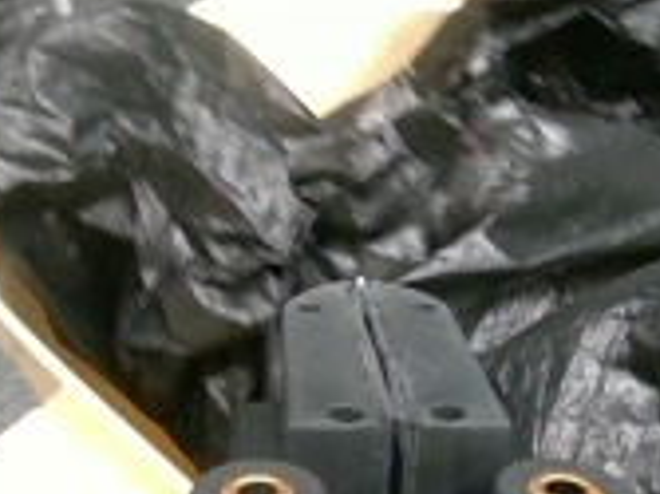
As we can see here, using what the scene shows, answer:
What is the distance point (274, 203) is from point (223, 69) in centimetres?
3.8

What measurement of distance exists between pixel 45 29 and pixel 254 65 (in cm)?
5.2

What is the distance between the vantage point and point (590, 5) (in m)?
0.207

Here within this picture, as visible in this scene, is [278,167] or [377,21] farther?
[377,21]

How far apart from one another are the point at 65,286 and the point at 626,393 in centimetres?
10.6

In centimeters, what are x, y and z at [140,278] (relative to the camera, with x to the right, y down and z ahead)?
(-3.8, 0.6, 16.9)

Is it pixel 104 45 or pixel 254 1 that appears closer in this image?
pixel 104 45

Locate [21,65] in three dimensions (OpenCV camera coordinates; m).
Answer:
(-0.062, -0.036, 0.170)

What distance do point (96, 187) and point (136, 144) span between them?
0.47 inches

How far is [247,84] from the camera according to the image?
0.198m

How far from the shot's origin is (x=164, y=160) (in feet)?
0.568

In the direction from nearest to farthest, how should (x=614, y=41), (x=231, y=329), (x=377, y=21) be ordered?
(x=231, y=329) < (x=614, y=41) < (x=377, y=21)

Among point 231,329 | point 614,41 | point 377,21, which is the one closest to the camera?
point 231,329

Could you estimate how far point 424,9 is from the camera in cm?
24.2

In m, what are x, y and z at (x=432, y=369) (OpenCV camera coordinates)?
(0.011, 0.013, 0.092)

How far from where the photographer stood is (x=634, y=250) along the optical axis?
0.167m

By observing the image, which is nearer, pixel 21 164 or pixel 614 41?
pixel 21 164

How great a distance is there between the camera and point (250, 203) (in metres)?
0.173

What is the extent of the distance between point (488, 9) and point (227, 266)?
102 mm

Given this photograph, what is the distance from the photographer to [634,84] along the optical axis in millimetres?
202

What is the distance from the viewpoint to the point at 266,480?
72 mm

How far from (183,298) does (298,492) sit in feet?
0.329

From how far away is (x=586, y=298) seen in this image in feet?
0.520
